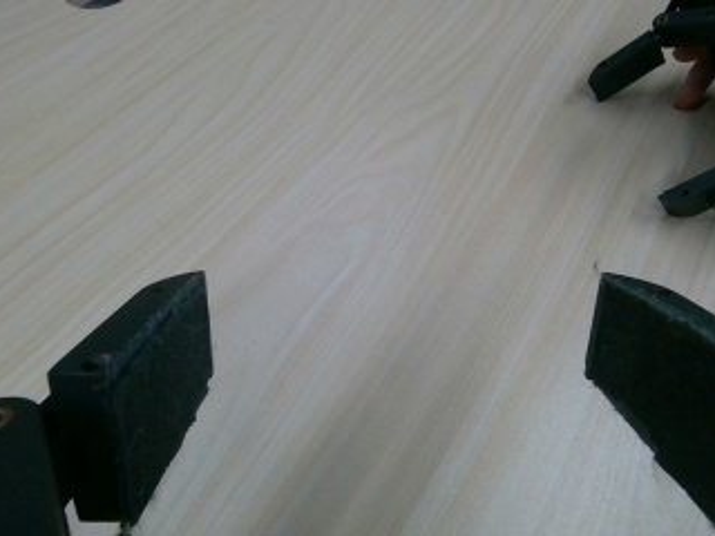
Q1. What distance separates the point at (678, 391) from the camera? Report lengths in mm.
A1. 75 mm

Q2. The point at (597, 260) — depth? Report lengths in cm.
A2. 24.2 cm

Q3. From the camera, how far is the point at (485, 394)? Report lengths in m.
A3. 0.205 m

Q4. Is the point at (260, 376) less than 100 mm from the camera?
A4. no

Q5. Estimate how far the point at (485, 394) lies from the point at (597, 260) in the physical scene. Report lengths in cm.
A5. 9.5 cm

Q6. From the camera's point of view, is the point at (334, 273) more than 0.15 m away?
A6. yes

